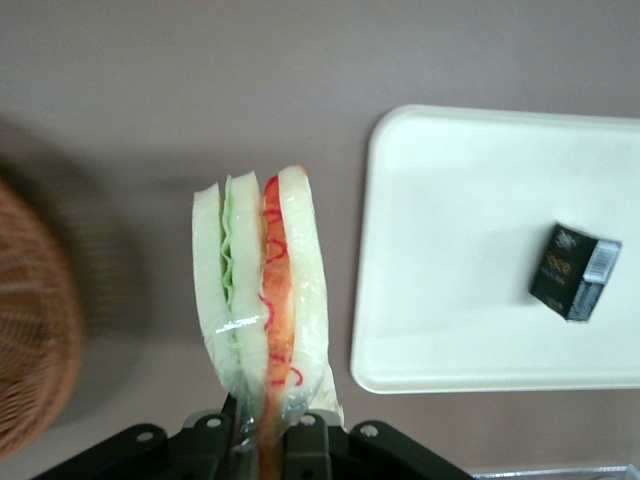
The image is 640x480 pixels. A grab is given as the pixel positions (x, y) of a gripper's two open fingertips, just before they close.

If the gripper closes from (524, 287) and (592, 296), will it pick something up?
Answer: Yes

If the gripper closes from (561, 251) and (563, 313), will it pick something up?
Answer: No

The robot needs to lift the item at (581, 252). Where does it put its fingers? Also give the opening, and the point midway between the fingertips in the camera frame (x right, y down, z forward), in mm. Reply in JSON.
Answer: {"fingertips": [[540, 312], [578, 220]], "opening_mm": 89, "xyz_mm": [211, 20, 344]}

